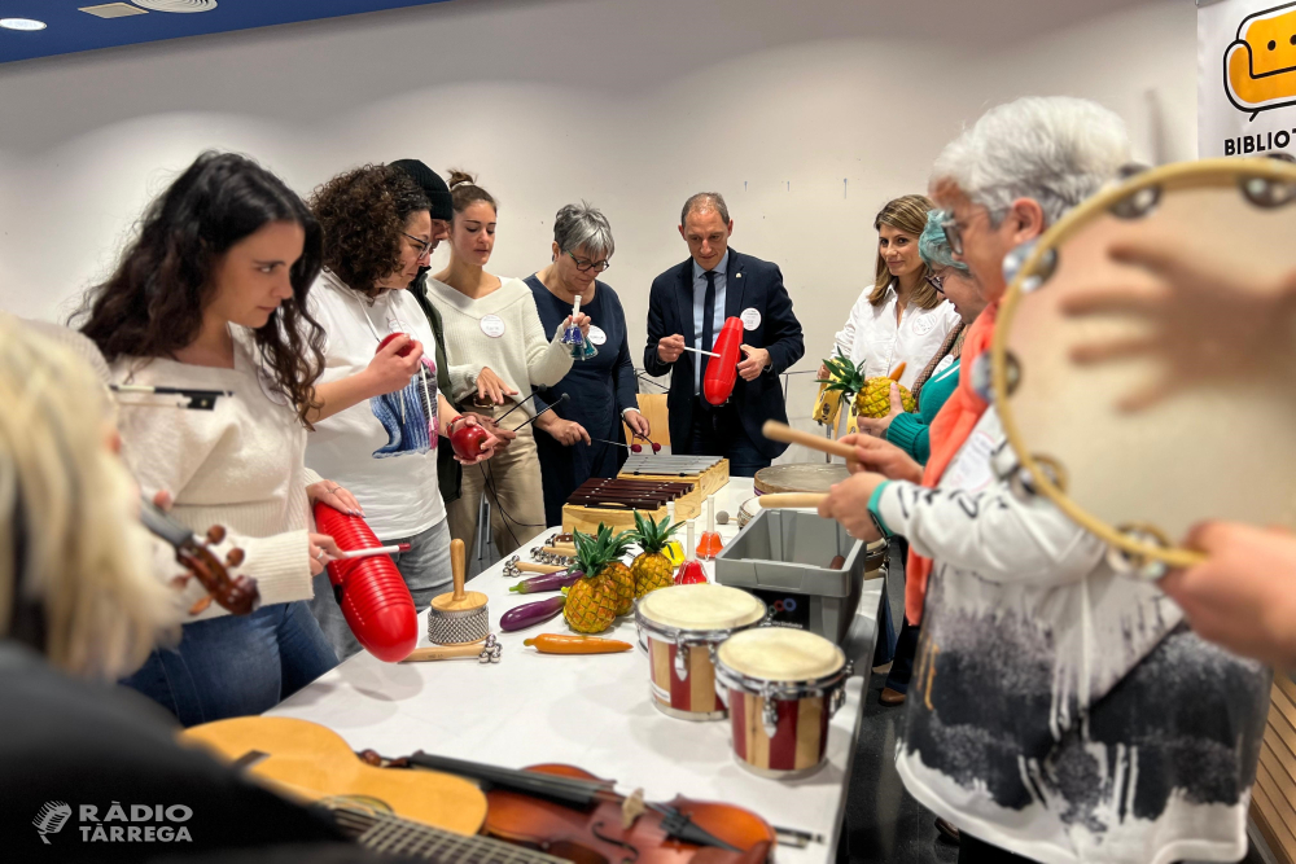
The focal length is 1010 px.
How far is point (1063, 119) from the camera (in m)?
1.093
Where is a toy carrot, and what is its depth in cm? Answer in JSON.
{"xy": [576, 644], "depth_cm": 160.8}
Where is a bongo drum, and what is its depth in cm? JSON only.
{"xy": [780, 697], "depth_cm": 122.3}
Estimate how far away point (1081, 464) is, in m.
0.896
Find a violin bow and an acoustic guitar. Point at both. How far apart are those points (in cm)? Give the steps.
Violin bow: at (176, 391), depth ≈ 135.3 cm
Acoustic guitar: at (341, 777), depth ≈ 116.7 cm
Gap across the image ≈ 53.2 cm
Depth gap = 135.3 − 116.7 = 18.6 cm
Distance = √(gap across the image² + depth gap²) = √(53.2² + 18.6²) = 56.4 cm
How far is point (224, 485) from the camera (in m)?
1.395
